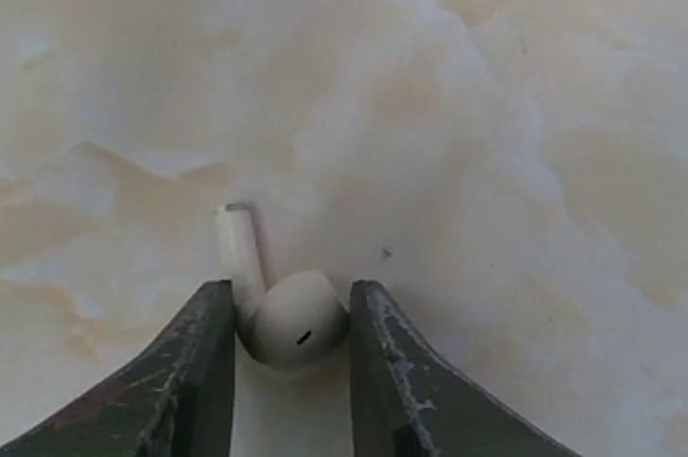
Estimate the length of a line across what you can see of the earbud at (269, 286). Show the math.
True size ≈ 3.1 cm
Endpoints: (220, 208), (316, 362)
Size in the image = √((316 - 220)² + (362 - 208)²) = 181 px
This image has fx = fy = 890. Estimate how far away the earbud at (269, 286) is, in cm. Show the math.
Depth = focal length · true size / size in the image = 890 · 3.1 / 181 = 15.2 cm
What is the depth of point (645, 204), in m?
0.150
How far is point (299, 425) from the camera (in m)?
0.151
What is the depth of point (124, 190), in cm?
16.0
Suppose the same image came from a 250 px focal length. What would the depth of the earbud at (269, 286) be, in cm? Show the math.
Depth = focal length · true size / size in the image = 250 · 3.1 / 181 = 4.3 cm
